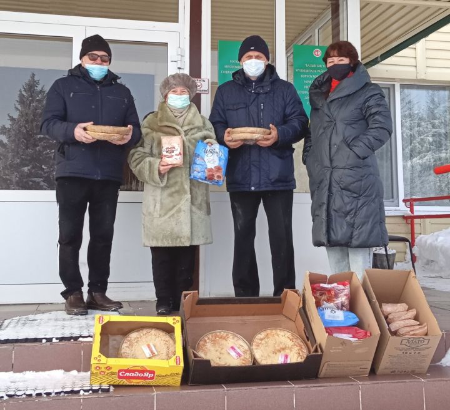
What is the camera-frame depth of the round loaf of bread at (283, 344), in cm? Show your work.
Edges: (251, 348), (306, 345)
Physical size across the view ≈ 27.9 cm
Size in pixels = √((306 − 251)² + (348 − 345)²) = 55 px
Focal length ≈ 500 px
Distance = focal length × physical size / size in pixels = 500 × 27.9 / 55 = 253.6 cm
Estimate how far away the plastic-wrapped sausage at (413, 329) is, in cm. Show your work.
Edges: (396, 334), (427, 329)
Physical size across the view ≈ 15.9 cm
Size in pixels = √((427 − 396)² + (334 − 329)²) = 31 px
Distance = focal length × physical size / size in pixels = 500 × 15.9 / 31 = 256.5 cm
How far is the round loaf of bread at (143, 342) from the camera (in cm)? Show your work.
Edges: (120, 345), (175, 347)
Physical size across the view ≈ 26.8 cm
Size in pixels = √((175 − 120)² + (347 − 345)²) = 55 px
Distance = focal length × physical size / size in pixels = 500 × 26.8 / 55 = 243.6 cm
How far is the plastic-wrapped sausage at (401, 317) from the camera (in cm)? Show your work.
Edges: (386, 318), (416, 313)
Physical size across the view ≈ 15.5 cm
Size in pixels = √((416 − 386)² + (318 − 313)²) = 30 px
Distance = focal length × physical size / size in pixels = 500 × 15.5 / 30 = 258.3 cm
